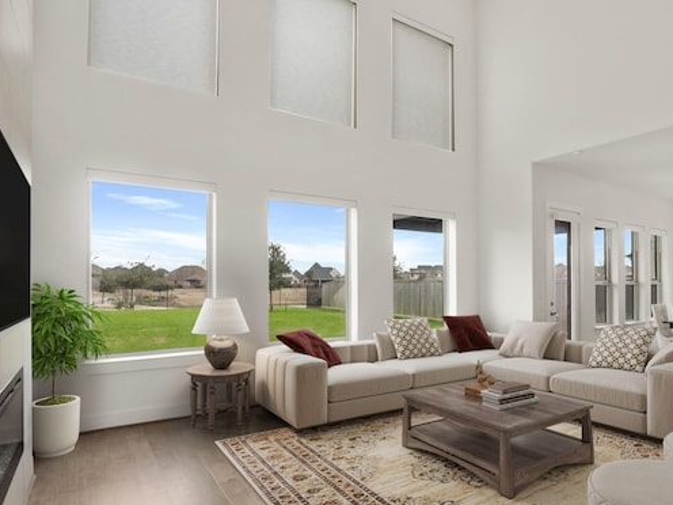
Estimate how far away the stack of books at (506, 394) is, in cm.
315.0
